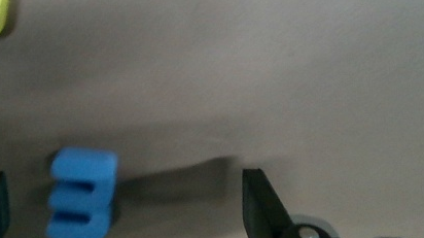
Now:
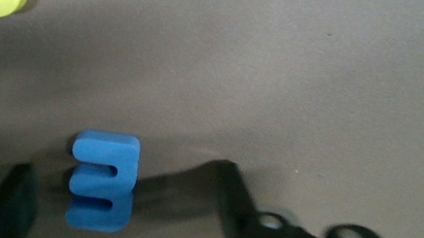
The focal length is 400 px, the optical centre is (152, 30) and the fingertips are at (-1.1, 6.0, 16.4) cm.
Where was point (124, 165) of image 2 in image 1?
[100, 183]
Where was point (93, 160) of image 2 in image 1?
[69, 179]
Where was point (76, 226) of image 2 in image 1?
out of view
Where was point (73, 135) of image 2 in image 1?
[53, 148]
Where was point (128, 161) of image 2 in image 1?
[104, 178]
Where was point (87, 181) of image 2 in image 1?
[64, 199]
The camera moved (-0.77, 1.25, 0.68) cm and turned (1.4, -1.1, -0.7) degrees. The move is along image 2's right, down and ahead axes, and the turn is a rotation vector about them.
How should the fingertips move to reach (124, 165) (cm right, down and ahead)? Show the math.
In image 1: (100, 183)
Lens distortion: small
Corrected for the turn = (100, 183) rotated by (-1.4, 1.1, 0.7) degrees = (105, 193)
Disparity in y = 193 − 165 = 28 px
Pixels from centre = 193 − 30 = 163 px
Depth = (focal length × move down − pixels from centre × move ahead) ÷ disparity = (400 × 1.25 − 163 × 0.68) ÷ 28 = (500 − 110.84) ÷ 28 = 389.16 ÷ 28 = 13.9 cm
Right of the camera = (x − centre x) × depth ÷ focal length = (124 − 152) × 13.9 ÷ 400 = -1.0 cm
Down from the camera = (y − centre y) × depth ÷ focal length = (165 − 30) × 13.9 ÷ 400 = 4.7 cm
From the fingertips = (right, down, depth) − fingertips = (-1.0, 4.7, 13.9) − (-1.1, 6.0, 16.4) = (0.1, -1.3, -2.5) cm
If I closed now, would that point be between the fingertips? maybe
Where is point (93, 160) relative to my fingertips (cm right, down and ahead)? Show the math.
In image 1: (69, 179)
Lens distortion: small
Corrected for the turn = (69, 179) rotated by (-1.4, 1.1, 0.7) degrees = (74, 189)
Disparity in y = 189 − 160 = 29 px
Pixels from centre = 189 − 30 = 159 px
Depth = (focal length × move down − pixels from centre × move ahead) ÷ disparity = (400 × 1.25 − 159 × 0.68) ÷ 29 = (500 − 108.12) ÷ 29 = 391.88 ÷ 29 = 13.5 cm
Right of the camera = (x − centre x) × depth ÷ focal length = (93 − 152) × 13.5 ÷ 400 = -2.0 cm
Down from the camera = (y − centre y) × depth ÷ focal length = (160 − 30) × 13.5 ÷ 400 = 4.4 cm
From the fingertips = (right, down, depth) − fingertips = (-2.0, 4.4, 13.5) − (-1.1, 6.0, 16.4) = (-0.9, -1.6, -2.9) cm
If I closed now, would that point be between the fingertips? no
